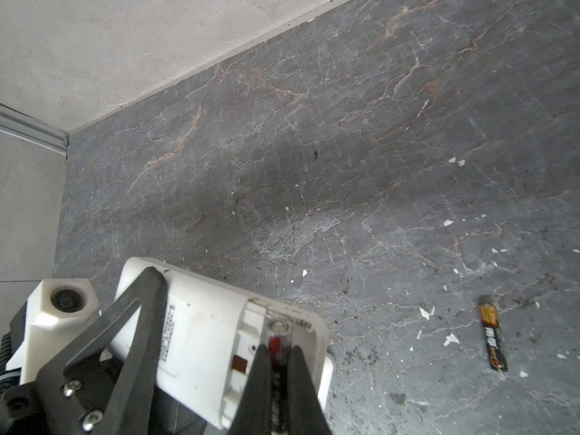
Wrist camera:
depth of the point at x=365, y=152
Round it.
about 26 centimetres
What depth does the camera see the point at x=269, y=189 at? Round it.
about 29 centimetres
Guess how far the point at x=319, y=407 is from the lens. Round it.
about 6 centimetres
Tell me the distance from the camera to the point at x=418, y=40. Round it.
about 26 centimetres
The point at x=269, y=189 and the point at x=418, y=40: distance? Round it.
about 21 centimetres
